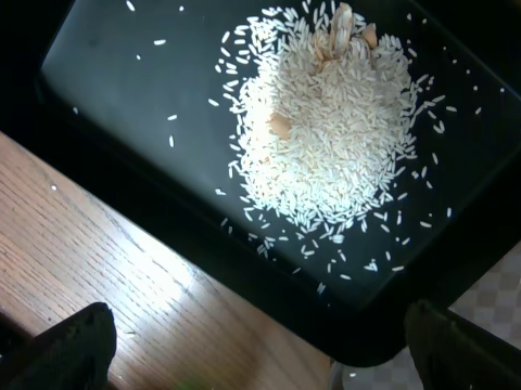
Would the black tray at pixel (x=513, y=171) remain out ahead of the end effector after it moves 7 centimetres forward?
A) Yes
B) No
A
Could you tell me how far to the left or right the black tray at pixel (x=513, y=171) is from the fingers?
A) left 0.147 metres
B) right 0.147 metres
B
